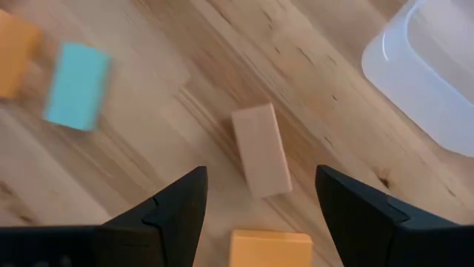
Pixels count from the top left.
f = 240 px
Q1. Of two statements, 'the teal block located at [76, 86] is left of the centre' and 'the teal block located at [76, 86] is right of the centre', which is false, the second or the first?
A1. The second

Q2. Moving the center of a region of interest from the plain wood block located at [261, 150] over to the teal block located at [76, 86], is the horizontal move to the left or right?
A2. Left

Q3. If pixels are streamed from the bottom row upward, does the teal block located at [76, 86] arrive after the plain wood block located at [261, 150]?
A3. Yes

